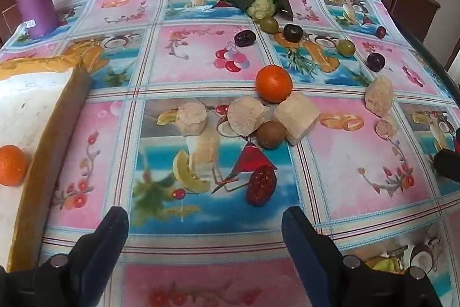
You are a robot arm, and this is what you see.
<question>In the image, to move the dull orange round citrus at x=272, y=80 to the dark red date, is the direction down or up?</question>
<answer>down</answer>
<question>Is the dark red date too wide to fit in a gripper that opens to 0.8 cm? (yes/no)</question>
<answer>yes</answer>
